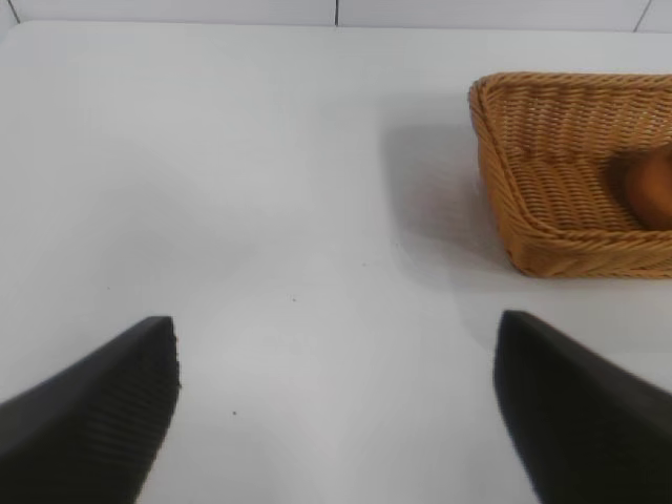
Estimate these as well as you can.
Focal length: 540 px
Distance of the surface at (648, 133) from camera < 810 mm? (Y/N)
Answer: Y.
In terms of depth, which comes first from the camera: the surface at (104, 340) or the surface at (237, 184)? Reply in plain English.
Answer: The surface at (104, 340) and the surface at (237, 184) differ in depth, and the closer of them is the surface at (104, 340).
Looking at this photo, what's the depth of the surface at (588, 66) in millimeters? Reply in plain English.
Answer: The surface at (588, 66) is at a depth of 658 mm.
Now find how far the surface at (104, 340) is from the surface at (203, 331). In millimeters, please. Reply in plain English.
Answer: The distance from the surface at (203, 331) to the surface at (104, 340) is 69 mm.
What's the z-distance of the surface at (203, 331) from the camera in millimeters? Reply in plain English.
Answer: In this image, the depth of the surface at (203, 331) is roughly 401 mm.
How far from the camera would you say the surface at (252, 444) is in millimeters? Reply in plain English.
Answer: From the look of it, the surface at (252, 444) is 351 mm from the camera.
